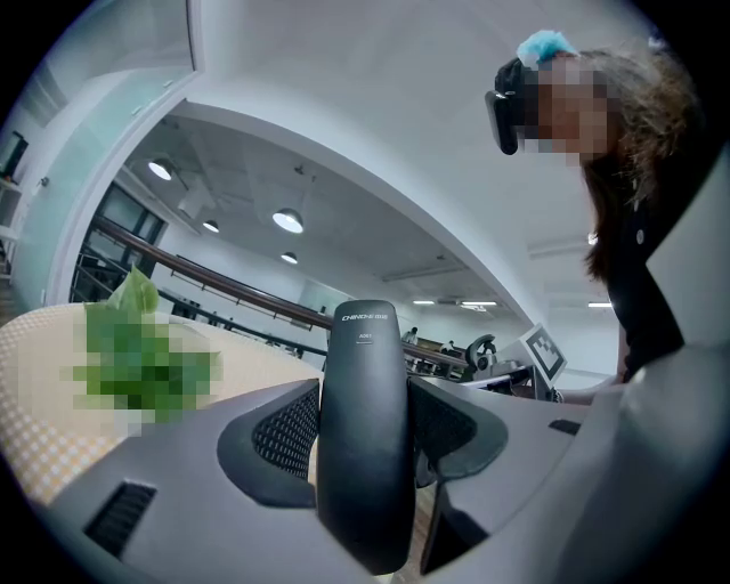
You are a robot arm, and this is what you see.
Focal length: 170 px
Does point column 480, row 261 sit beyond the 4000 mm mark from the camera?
no
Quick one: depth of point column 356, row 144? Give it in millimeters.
1193 mm
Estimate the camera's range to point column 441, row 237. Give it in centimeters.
170.6 cm
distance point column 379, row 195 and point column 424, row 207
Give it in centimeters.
43.3 cm
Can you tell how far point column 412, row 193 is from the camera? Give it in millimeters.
1394 mm
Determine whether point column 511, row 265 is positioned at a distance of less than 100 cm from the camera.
no
